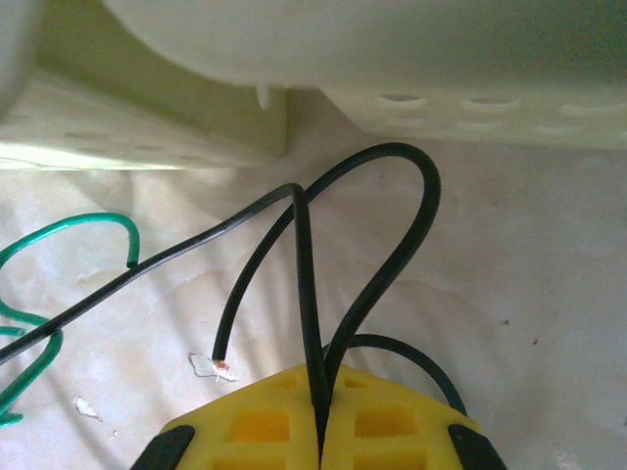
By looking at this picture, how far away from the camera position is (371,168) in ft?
0.345

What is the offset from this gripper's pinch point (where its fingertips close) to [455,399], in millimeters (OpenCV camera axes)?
(35, 5, 4)

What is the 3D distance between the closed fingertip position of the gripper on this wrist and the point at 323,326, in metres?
0.020

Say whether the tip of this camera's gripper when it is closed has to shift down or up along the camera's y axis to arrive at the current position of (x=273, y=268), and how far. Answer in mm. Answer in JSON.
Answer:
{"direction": "up", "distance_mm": 27}

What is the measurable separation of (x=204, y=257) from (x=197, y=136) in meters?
0.060

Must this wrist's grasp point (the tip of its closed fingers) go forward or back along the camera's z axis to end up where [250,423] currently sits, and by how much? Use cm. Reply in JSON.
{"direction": "back", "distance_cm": 2.2}

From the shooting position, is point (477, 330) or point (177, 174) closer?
point (477, 330)

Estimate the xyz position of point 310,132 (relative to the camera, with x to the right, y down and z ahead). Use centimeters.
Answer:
(-0.1, -3.0, 11.0)

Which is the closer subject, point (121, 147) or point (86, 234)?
point (121, 147)

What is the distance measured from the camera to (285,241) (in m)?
0.112

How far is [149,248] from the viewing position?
4.95 inches

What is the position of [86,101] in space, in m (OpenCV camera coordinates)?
(-0.025, -0.015, 0.042)

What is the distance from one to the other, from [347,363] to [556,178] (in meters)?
0.072

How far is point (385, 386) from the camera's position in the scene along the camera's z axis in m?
0.078

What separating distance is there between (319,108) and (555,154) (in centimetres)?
6.1

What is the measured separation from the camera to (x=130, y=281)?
0.414ft

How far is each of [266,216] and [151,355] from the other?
6.1 centimetres

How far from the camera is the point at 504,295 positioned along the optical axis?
9.6cm

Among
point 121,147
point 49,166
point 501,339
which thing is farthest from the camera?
point 49,166

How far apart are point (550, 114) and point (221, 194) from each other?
0.087m

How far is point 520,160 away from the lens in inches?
3.73

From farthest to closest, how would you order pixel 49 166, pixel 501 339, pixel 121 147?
pixel 49 166, pixel 501 339, pixel 121 147

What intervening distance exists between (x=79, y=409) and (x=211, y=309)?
0.216ft

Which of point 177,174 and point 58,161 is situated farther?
point 177,174

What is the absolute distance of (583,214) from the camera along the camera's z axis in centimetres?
9.1

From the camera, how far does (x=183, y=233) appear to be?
122 millimetres

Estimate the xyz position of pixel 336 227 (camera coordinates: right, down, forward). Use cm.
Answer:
(0.6, -0.3, 10.8)
